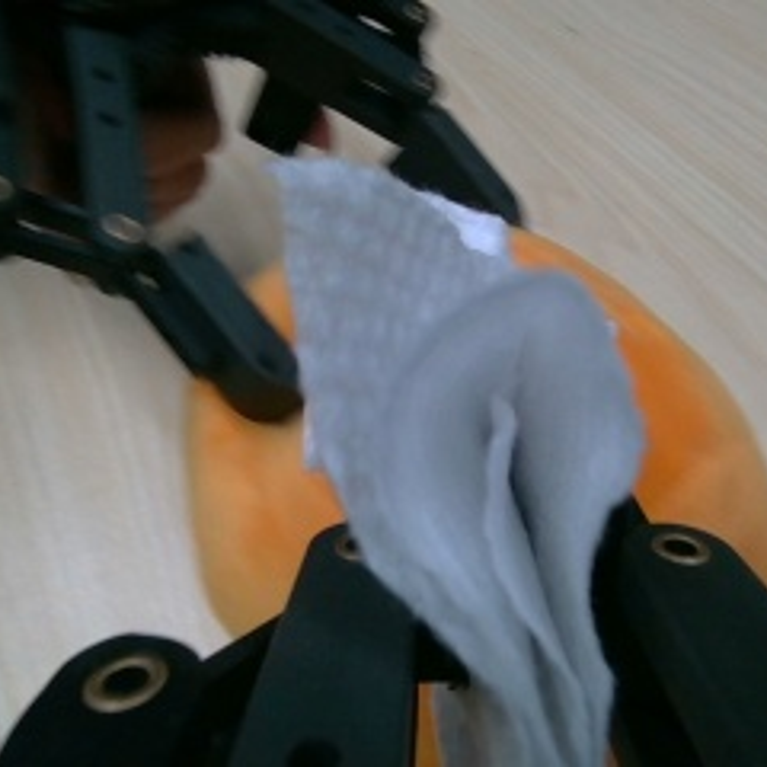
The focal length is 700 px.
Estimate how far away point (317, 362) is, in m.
0.082
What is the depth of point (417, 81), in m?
0.168
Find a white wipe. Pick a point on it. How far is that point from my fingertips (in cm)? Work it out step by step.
Where the fingertips would meet: pixel (466, 423), depth ≈ 11.2 cm
White wipe: pixel (452, 417), depth ≈ 7.6 cm
Ahead = object depth - fingertip depth = 7.6 - 11.2 = -3.6 cm
Right of the fingertips ≈ -0.4 cm
Down from the fingertips ≈ -0.3 cm
Total distance = √(ahead² + right² + down²) = √((-3.6)² + (-0.4)² + (-0.3)²) = 3.6 cm
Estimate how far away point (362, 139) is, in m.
0.324
